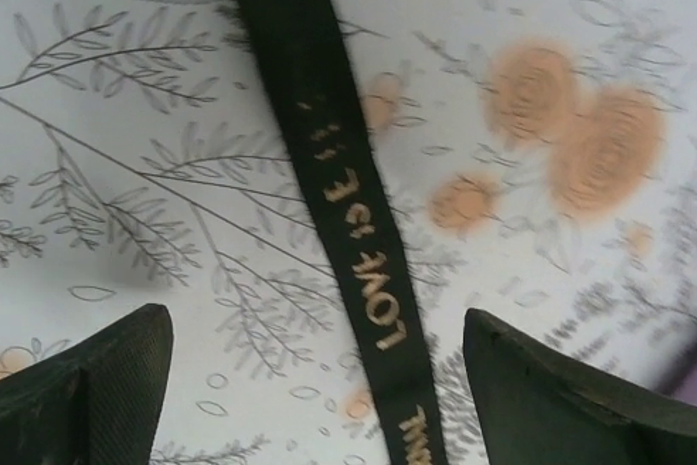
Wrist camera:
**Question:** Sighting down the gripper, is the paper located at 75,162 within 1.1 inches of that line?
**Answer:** No

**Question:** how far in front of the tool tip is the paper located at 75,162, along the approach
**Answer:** 0.9 inches

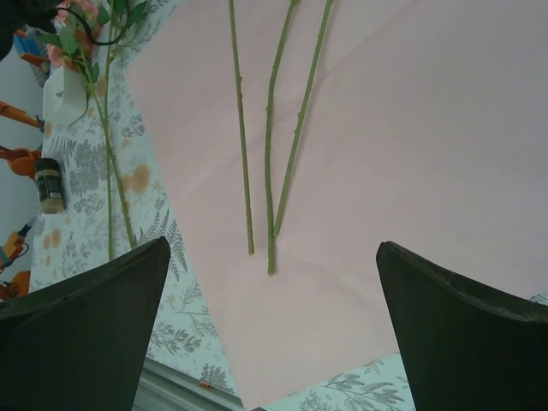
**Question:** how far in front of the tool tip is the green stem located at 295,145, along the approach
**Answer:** 7.7 inches

